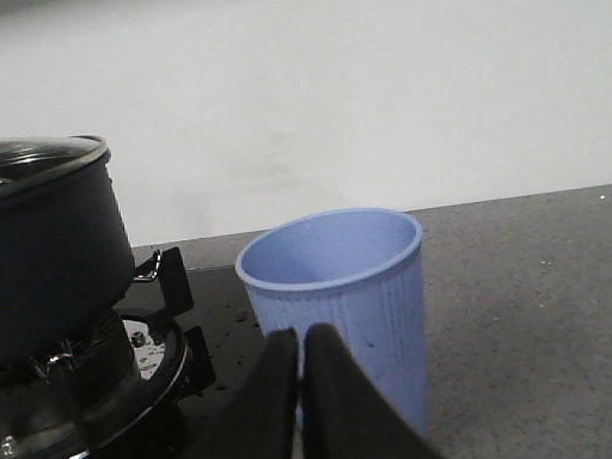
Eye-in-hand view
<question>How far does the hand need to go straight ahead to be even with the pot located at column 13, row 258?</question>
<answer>Around 0.15 m forward.</answer>
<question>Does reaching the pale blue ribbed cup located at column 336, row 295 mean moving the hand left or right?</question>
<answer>The pale blue ribbed cup located at column 336, row 295? right.</answer>
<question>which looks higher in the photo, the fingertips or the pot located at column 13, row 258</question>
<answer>The pot located at column 13, row 258 is higher in the photo.</answer>
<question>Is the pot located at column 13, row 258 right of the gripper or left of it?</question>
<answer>Easy: left.</answer>
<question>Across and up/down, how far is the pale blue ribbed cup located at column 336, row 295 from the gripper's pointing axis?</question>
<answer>Move the gripper 0.01 m right and 0.04 m down.</answer>
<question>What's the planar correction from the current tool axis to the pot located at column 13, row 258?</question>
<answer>The sideways and vertical offset from the gripper's axis to the pot located at column 13, row 258 is 0.14 m left and 0.05 m down.</answer>
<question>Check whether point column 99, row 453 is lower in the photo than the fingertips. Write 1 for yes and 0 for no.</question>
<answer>1.</answer>
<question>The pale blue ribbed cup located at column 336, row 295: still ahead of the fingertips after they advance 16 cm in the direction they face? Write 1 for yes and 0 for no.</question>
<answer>0</answer>
